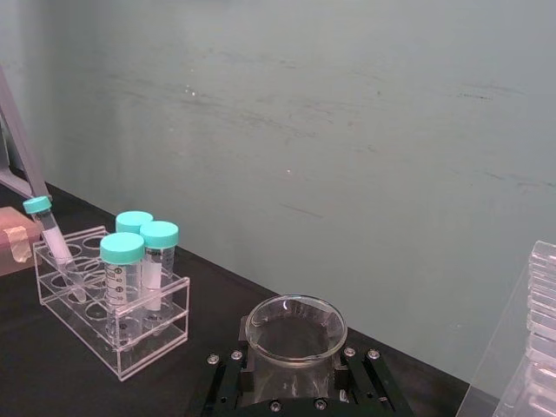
> Could you work out the distance between point (194, 168) and point (154, 314)?
A) 0.708 meters
B) 3.153 meters
C) 1.494 meters
A
> Estimate depth: point (547, 266).
A) 0.398 meters
B) 0.208 meters
B
> Guess how far point (335, 376) is from the lens.
A) 0.471 meters
B) 0.136 meters
C) 0.253 meters
B
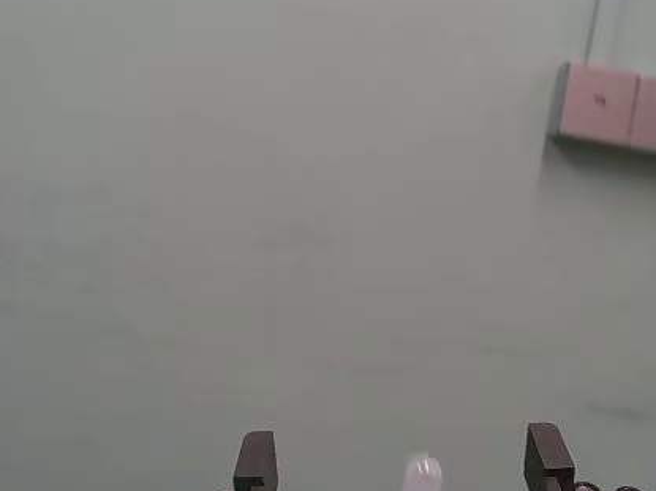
> Could you work out the distance between point (101, 169) and point (617, 127)?
A) 0.417 meters
B) 0.589 meters
B
> Estimate depth: point (542, 404).
A) 2.045 meters
B) 3.421 meters
C) 1.222 meters
D) 0.730 meters
D
> Guess how far point (493, 359) is from the lens.
A) 0.727 meters
B) 1.118 meters
A
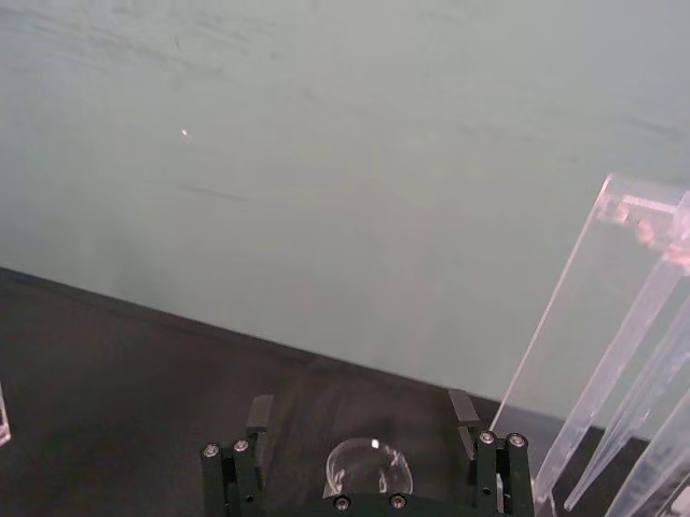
> Could you work out the distance between point (374, 206) and point (432, 213)?
A) 0.089 meters
B) 0.323 meters
C) 0.170 meters
A
> Estimate depth: point (510, 344).
A) 0.169 meters
B) 1.493 meters
C) 0.723 meters
D) 0.350 meters
C
> Guess how far point (347, 109) is from the lens.
A) 0.335 meters
B) 0.603 meters
B
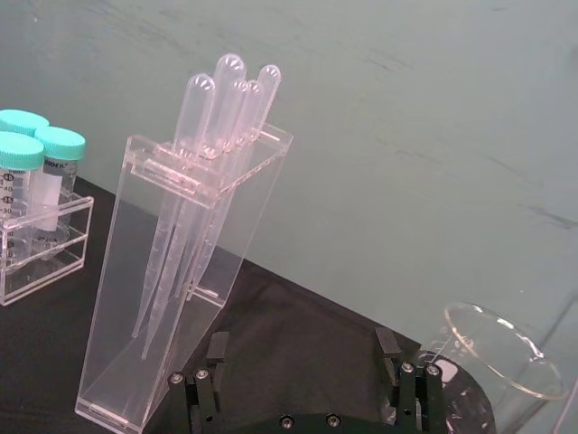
> Could you work out the distance between point (410, 64) and point (368, 225)?
A) 0.332 meters
B) 1.020 meters
C) 0.582 meters
D) 0.190 meters
A
> Estimate depth: point (368, 225).
A) 0.560 meters
B) 1.556 meters
C) 0.787 meters
D) 1.107 meters
C
> Guess how far point (214, 141) is from the lens.
A) 0.395 meters
B) 0.187 meters
C) 0.835 meters
B
